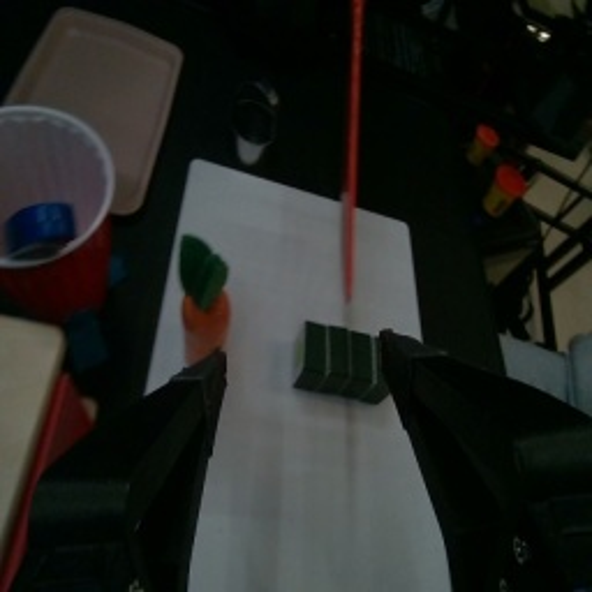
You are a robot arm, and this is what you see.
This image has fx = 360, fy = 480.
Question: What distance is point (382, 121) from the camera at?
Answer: approx. 55.3 centimeters

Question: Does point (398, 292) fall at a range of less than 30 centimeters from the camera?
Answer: no

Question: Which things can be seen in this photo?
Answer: A toy carrot, a dark green block, a red cup, a blue roll, a tray, a white board, a red stick and gripper fingers

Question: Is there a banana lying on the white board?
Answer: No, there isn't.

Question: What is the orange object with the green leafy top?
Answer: A toy carrot

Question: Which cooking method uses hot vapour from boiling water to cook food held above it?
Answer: Steaming

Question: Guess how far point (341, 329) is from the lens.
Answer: approx. 34.0 centimeters

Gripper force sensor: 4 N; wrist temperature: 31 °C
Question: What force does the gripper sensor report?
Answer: The gripper force sensor reports 4 N.

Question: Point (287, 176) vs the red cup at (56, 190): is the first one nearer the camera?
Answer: no

